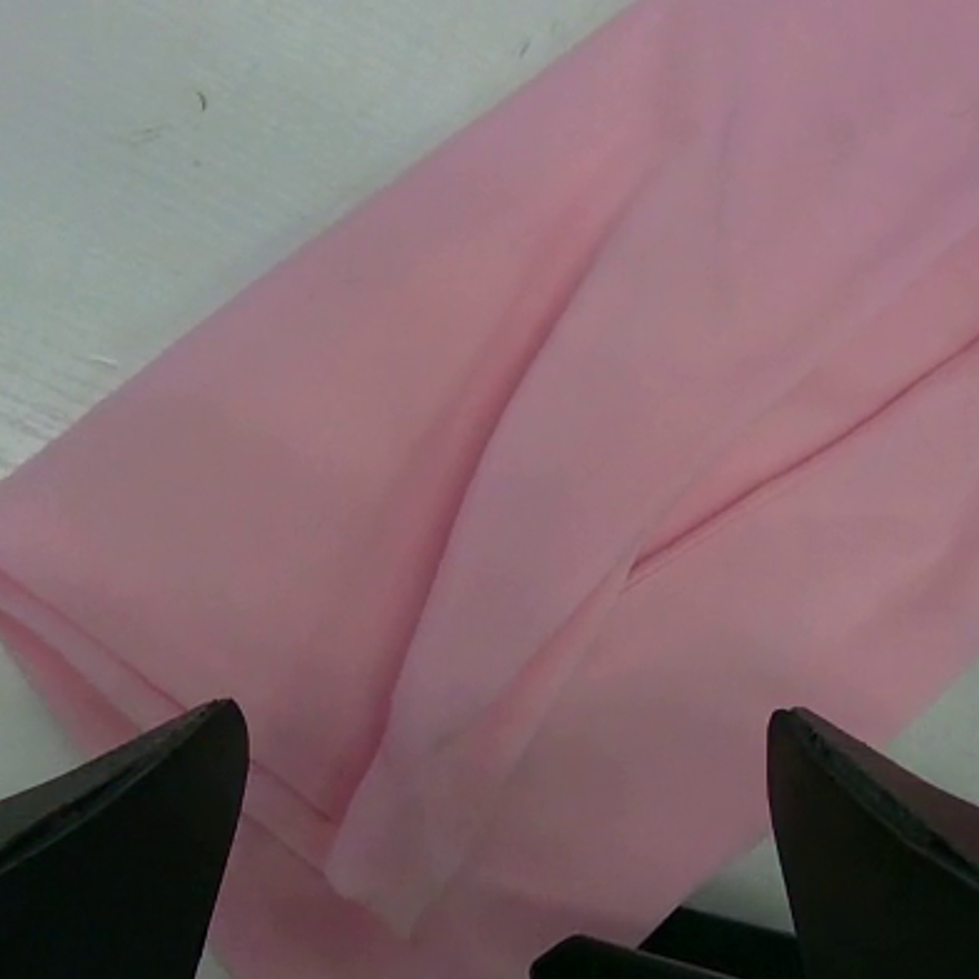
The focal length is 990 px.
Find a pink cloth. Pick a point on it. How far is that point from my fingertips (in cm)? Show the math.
Where the fingertips would meet: at (508, 723), depth ≈ 14.9 cm
Pink cloth: at (710, 398), depth ≈ 29.5 cm
Forward = object depth - fingertip depth = 29.5 - 14.9 = 14.6 cm
Right of the fingertips ≈ 5.6 cm
Down from the fingertips ≈ -8.1 cm
Distance = √(forward² + right² + down²) = √(14.6² + 5.6² + (-8.1)²) = 17.6 cm
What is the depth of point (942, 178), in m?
0.334
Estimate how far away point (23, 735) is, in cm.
21.8
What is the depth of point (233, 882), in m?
0.236
